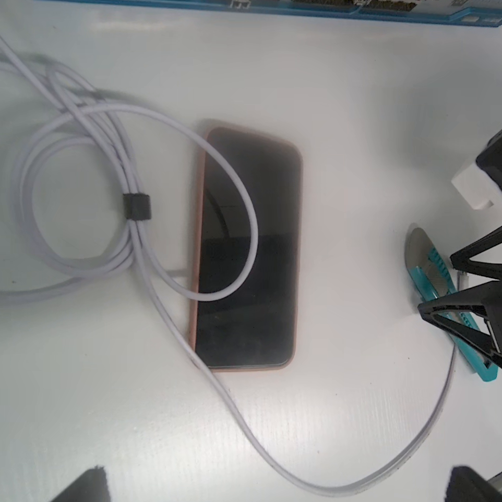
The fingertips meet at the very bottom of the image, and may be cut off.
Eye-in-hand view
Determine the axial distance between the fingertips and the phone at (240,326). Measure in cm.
Roughly 13.1 cm.

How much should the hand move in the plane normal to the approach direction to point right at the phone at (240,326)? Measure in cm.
You'd move 2.3 cm to the left and 4.0 cm down.

